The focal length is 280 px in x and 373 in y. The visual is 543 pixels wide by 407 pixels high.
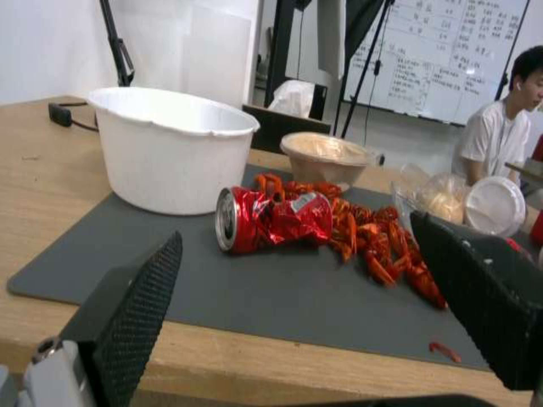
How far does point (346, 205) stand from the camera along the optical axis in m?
0.413

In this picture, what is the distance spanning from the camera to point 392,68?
7.907 feet

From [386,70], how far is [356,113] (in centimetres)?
39.4

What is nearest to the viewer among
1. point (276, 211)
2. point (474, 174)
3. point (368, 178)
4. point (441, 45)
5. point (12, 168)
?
point (276, 211)

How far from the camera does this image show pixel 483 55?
7.837 ft

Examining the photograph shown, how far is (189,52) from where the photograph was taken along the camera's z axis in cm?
68.1

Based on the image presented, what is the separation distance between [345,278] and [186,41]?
63.6cm

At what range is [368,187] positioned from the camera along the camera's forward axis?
24.67 inches

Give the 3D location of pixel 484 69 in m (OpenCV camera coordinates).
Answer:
(1.902, -0.914, 2.426)

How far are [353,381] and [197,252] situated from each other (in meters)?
0.173

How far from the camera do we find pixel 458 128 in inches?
104.21

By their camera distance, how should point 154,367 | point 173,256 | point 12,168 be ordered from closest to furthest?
1. point 173,256
2. point 154,367
3. point 12,168

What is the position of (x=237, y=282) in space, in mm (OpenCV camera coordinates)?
(-32, 55, 262)

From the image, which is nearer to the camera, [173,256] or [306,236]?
[173,256]

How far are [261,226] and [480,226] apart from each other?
43.0 cm

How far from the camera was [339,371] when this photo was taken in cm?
20.3

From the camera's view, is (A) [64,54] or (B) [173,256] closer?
(B) [173,256]

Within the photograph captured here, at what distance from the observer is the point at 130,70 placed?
0.599m

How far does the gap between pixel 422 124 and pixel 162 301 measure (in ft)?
10.227

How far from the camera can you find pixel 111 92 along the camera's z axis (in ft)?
1.267

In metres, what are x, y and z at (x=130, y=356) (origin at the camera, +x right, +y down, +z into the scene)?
(-0.039, 0.031, 0.076)
